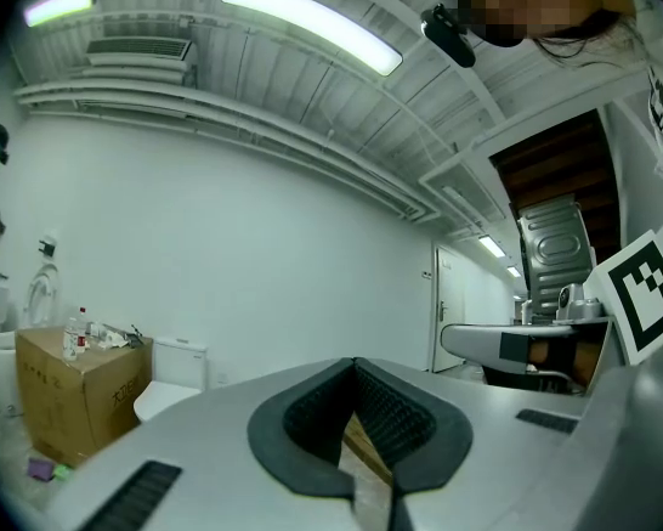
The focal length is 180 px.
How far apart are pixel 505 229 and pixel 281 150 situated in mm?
4092

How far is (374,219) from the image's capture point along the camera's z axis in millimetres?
2413

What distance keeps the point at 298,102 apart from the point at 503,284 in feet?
24.514

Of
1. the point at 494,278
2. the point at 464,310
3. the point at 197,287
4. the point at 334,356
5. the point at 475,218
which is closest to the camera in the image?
the point at 197,287

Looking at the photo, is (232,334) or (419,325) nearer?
(232,334)

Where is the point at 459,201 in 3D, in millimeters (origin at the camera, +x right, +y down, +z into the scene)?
(1749, -913, 2103)

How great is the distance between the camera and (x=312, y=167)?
192.2 cm

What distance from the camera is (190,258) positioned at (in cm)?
141.1

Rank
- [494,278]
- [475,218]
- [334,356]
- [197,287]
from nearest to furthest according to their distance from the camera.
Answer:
[197,287], [334,356], [475,218], [494,278]

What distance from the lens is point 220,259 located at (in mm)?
1530

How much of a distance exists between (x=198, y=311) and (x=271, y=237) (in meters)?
0.933

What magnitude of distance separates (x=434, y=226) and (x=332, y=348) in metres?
2.791

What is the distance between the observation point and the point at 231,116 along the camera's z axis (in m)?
1.378

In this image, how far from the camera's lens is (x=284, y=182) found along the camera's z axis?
192.0cm

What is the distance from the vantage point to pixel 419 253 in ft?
8.985

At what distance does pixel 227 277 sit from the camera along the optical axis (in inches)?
60.30

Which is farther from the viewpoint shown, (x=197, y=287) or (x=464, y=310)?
(x=464, y=310)

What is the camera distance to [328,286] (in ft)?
6.364

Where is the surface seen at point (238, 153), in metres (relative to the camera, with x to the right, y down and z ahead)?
(-1.021, -1.196, 1.728)

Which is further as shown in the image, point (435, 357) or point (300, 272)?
point (435, 357)

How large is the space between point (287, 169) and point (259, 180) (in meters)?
0.359

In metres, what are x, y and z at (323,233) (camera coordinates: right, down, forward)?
(-0.090, -0.352, 2.026)

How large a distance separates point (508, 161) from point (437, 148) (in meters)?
0.830
